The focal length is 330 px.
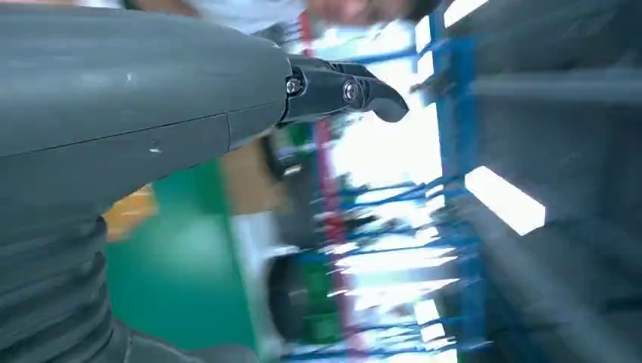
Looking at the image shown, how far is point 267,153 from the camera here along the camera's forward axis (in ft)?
2.94
